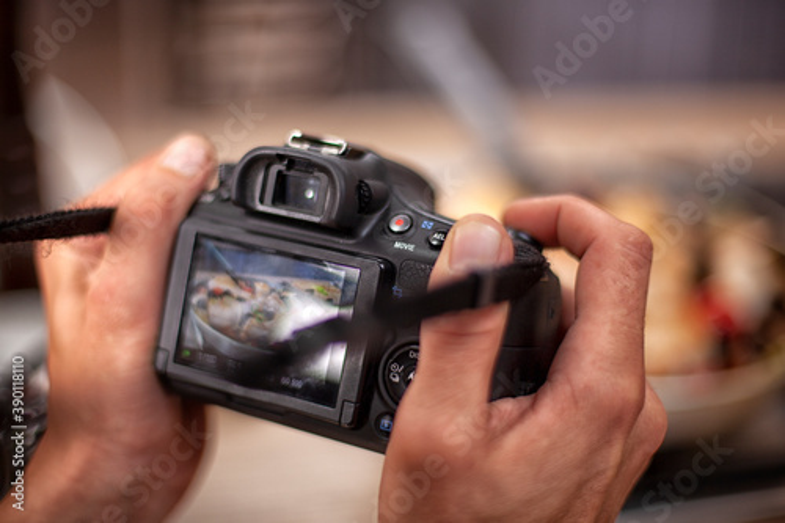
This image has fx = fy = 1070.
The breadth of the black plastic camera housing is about 13.0 cm.
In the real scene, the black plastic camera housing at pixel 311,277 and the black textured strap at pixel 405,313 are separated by 6.3 cm, point to point.
